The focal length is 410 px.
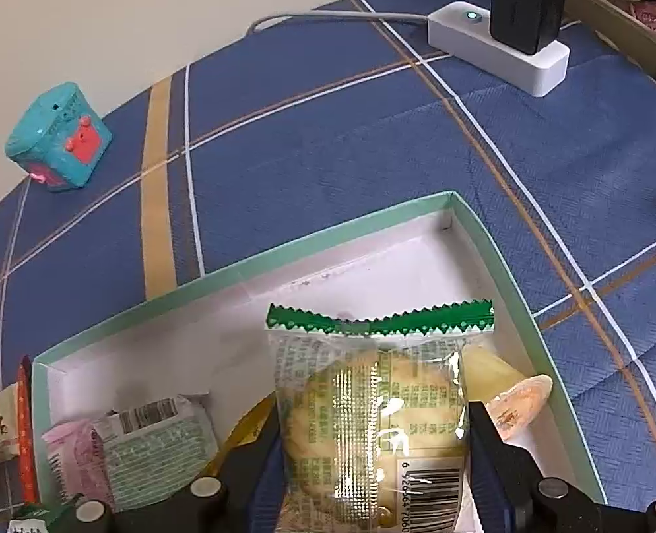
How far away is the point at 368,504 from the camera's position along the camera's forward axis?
92 millimetres

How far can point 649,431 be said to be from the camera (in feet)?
0.467

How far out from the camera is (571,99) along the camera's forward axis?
25.1 cm

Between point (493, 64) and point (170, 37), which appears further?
point (170, 37)

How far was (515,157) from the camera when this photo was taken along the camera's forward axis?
236 mm

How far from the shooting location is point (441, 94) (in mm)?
278

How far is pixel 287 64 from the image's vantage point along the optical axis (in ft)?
1.119

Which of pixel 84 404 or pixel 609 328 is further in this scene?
pixel 84 404

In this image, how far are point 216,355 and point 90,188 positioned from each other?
0.242 metres

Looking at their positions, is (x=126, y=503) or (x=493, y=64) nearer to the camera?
(x=126, y=503)

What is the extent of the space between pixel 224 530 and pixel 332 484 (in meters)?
0.036

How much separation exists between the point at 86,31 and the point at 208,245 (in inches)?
12.08

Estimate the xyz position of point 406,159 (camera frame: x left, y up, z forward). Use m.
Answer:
(-0.049, 0.070, 0.254)

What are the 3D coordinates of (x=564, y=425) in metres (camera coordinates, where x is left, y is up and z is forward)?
(-0.100, -0.067, 0.141)

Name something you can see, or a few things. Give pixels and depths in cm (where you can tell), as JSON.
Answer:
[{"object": "power strip", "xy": [495, 49], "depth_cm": 25.9}, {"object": "clear green-edged biscuit packet", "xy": [373, 425]}]

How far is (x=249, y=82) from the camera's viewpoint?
0.341 m

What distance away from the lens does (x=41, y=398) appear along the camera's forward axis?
0.711ft

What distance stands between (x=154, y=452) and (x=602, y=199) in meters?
0.291
